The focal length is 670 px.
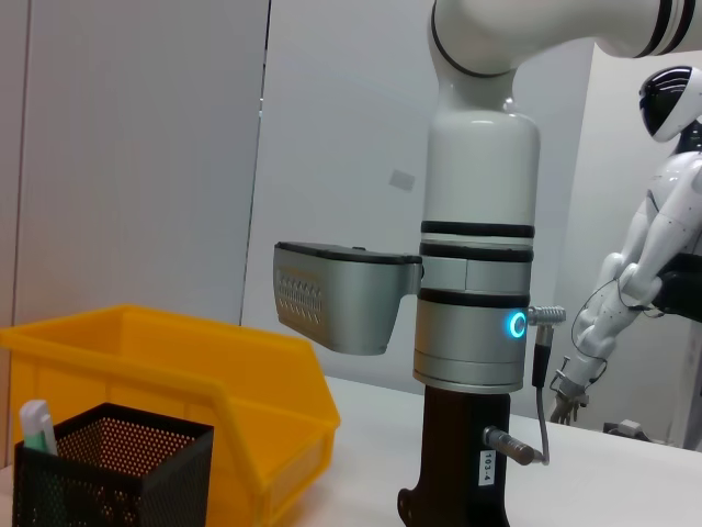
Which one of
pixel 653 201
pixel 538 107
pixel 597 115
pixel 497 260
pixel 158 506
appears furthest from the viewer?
pixel 597 115

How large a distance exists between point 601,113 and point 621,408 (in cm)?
108.9

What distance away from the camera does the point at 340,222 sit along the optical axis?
853mm

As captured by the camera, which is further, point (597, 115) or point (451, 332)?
point (597, 115)

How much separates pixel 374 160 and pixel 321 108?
94 mm

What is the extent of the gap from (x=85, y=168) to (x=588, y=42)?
22.17 inches

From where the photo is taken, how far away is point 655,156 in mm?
2402

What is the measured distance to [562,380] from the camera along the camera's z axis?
199.9 centimetres

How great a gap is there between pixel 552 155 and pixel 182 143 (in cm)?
42.1

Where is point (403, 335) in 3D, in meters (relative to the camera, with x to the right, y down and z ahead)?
(0.076, 0.088, 0.852)

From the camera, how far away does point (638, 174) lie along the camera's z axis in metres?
2.423

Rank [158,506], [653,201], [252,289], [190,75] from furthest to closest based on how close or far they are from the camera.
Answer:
[653,201]
[252,289]
[190,75]
[158,506]

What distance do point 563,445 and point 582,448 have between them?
20mm

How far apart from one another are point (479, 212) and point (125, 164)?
37.8 cm

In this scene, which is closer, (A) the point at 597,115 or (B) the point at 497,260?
(B) the point at 497,260

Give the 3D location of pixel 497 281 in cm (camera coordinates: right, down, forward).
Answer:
(8.3, 0.8, 36.1)

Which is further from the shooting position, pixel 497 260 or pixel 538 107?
pixel 538 107

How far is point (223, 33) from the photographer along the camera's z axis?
2.453 feet

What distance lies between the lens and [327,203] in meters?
0.854

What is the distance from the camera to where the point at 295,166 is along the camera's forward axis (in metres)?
0.858

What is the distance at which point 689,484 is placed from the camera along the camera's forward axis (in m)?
0.642

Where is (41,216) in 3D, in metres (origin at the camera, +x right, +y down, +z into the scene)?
(-0.236, -0.039, 0.526)

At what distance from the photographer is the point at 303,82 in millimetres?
842
